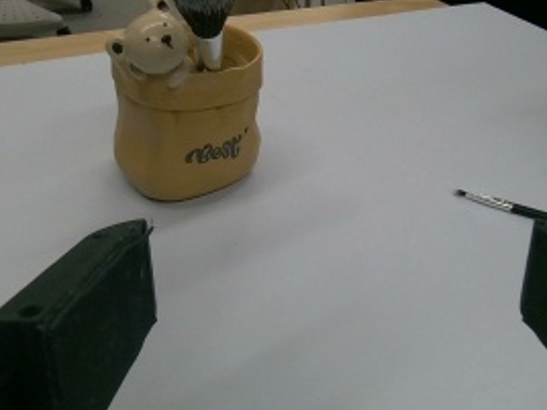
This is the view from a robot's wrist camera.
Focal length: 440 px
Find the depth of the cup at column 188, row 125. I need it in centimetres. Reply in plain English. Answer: Seen from the camera, the cup at column 188, row 125 lies at a depth of 22.7 centimetres.
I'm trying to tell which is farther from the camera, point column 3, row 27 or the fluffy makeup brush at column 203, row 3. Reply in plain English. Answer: Given point column 3, row 27 and the fluffy makeup brush at column 203, row 3, the farther one from the lens is point column 3, row 27.
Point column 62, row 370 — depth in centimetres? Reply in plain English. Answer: Point column 62, row 370 lies at roughly 6.4 centimetres from the camera.
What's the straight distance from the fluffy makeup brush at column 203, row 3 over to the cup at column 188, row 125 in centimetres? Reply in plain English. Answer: Taking depth into account, the fluffy makeup brush at column 203, row 3 and the cup at column 188, row 125 are 7.7 centimetres apart.
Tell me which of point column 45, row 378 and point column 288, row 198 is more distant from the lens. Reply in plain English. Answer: Between point column 45, row 378 and point column 288, row 198, the object deeper in the scene is point column 288, row 198.
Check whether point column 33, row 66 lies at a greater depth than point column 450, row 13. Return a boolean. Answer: False
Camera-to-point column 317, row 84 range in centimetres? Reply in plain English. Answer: Measured from the camera, point column 317, row 84 is 38.9 centimetres away.
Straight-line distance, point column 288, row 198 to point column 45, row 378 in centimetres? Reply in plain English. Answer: distance from point column 288, row 198 to point column 45, row 378 is roughly 21.5 centimetres
